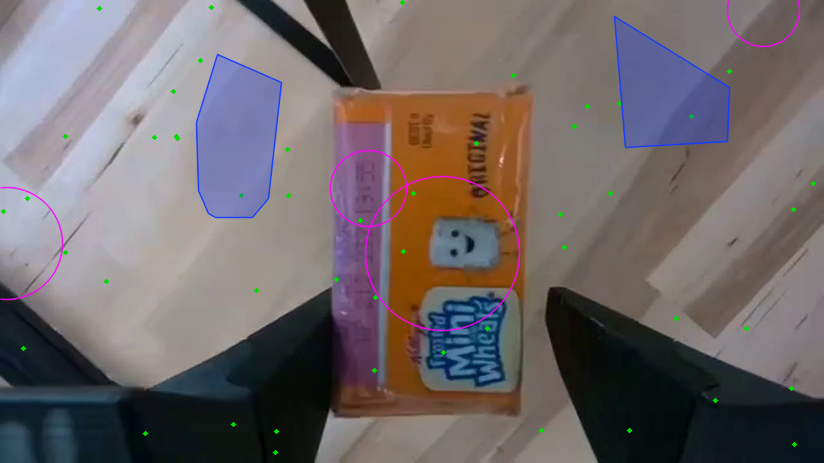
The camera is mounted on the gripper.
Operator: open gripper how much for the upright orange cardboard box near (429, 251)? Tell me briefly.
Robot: 3.9 cm, roughly.
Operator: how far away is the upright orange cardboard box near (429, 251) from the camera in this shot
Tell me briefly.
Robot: Estimated at 8.4 cm.
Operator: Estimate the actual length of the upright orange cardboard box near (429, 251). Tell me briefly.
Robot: Estimated 6.7 cm.
